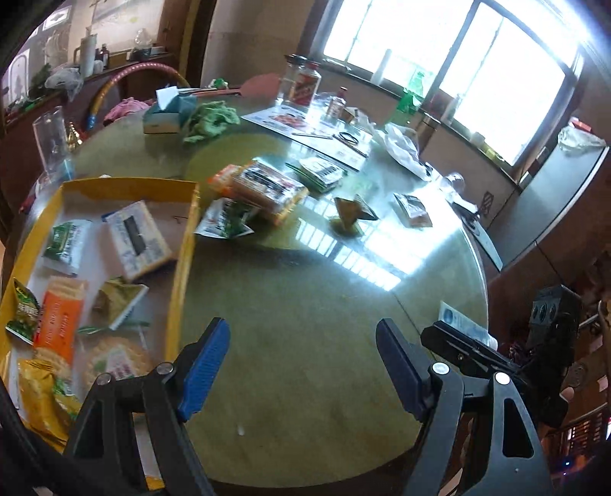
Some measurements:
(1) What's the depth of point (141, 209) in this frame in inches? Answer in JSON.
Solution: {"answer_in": 8.9}
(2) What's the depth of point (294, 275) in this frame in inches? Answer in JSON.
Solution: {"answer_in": 11.9}
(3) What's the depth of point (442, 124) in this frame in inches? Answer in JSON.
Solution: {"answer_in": 44.1}
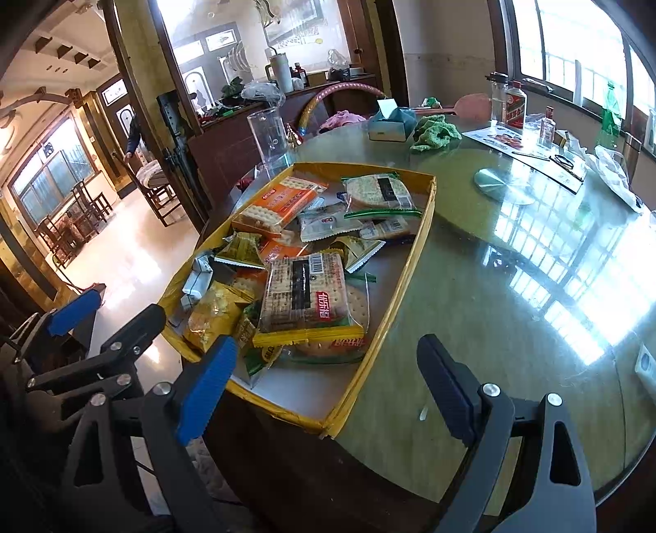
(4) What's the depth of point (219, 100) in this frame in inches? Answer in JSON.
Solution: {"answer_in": 44.6}
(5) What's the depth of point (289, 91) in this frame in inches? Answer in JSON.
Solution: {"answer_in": 46.2}
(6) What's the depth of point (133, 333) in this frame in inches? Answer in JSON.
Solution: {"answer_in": 4.1}
